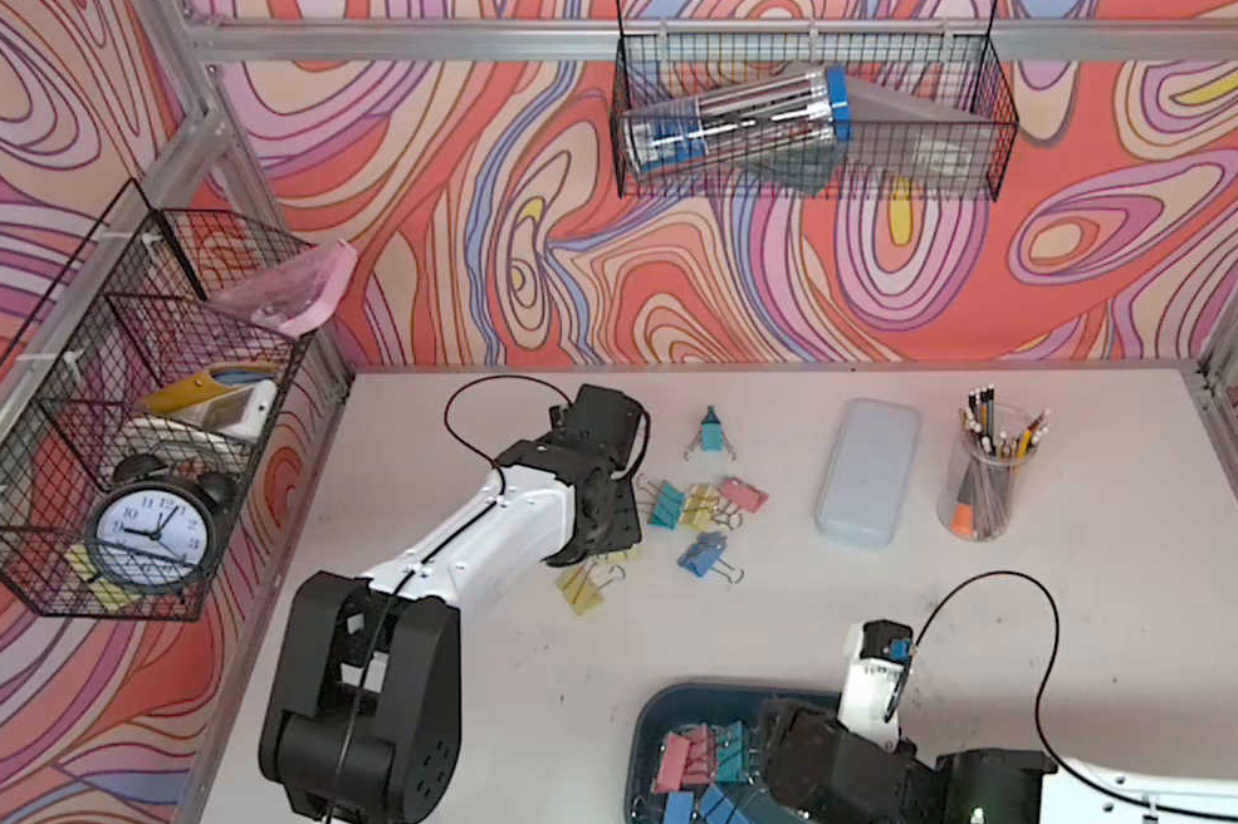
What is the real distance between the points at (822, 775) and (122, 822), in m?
0.680
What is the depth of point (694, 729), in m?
0.892
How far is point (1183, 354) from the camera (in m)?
1.273
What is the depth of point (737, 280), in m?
1.171
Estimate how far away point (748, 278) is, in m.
1.168
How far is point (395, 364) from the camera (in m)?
1.254
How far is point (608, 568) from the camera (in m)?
1.033
